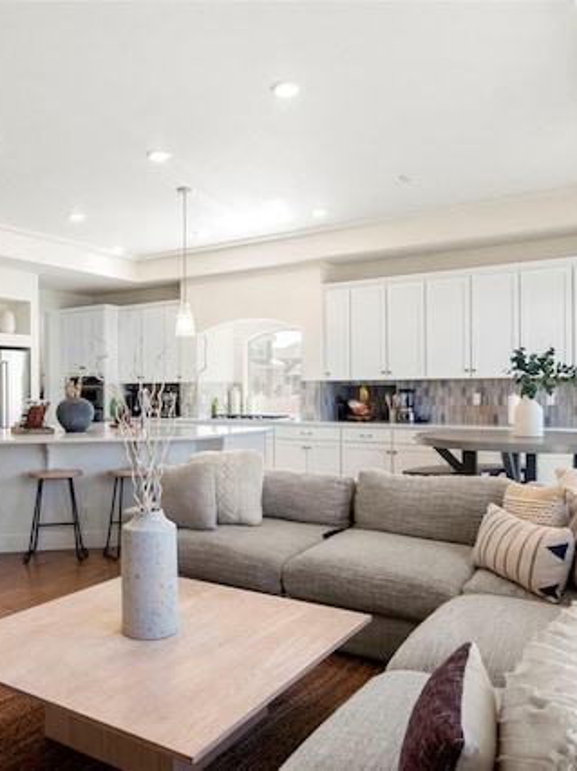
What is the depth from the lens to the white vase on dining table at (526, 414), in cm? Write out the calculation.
Opposite edges: (528, 397), (528, 437)
Real size across the line of sight ~ 28.8 cm
Size in the image = 437 - 397 = 40 px
Focal length ~ 640 px
Depth = focal length * real size / size in the image = 640 * 28.8 / 40 = 460.8 cm
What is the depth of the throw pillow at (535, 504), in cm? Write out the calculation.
Opposite edges: (502, 500), (569, 507)
Real size across the line of sight ~ 29.9 cm
Size in the image = sqrt((569 - 502)**2 + (507 - 500)**2) = 67 px
Depth = focal length * real size / size in the image = 640 * 29.9 / 67 = 285.6 cm
